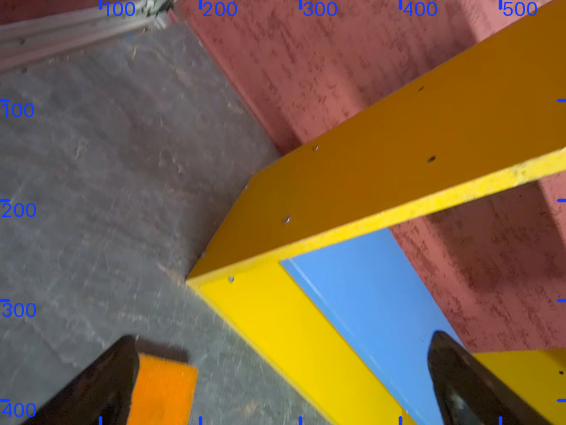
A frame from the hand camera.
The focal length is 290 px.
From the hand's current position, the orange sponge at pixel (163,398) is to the left.
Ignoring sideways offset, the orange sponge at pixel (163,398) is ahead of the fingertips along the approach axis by 3.3 inches.
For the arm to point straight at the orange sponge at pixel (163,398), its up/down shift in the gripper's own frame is 7.2 inches down.
